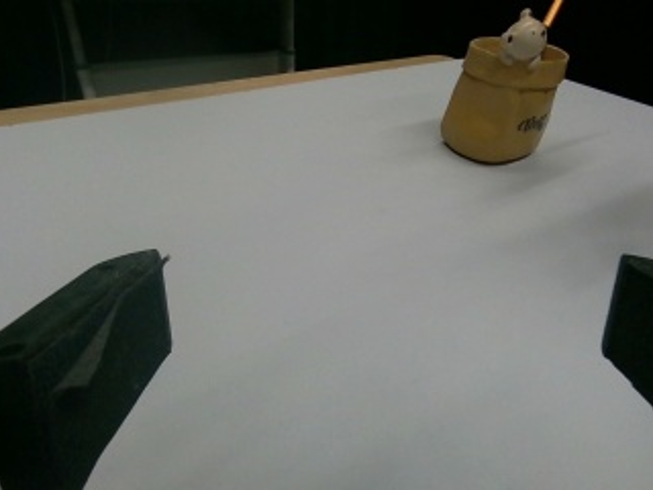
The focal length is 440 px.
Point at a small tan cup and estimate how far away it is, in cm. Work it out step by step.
Pixel: (498, 111)
Opposite edges: (480, 162), (516, 62)
Size in the image = √((516 - 480)² + (162 - 62)²) = 106 px
Physical size ≈ 7.4 cm
Depth = focal length × physical size / size in the image = 440 × 7.4 / 106 = 30.7 cm
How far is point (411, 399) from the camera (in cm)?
17.4
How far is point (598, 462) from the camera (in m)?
0.158
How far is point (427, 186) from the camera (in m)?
0.312
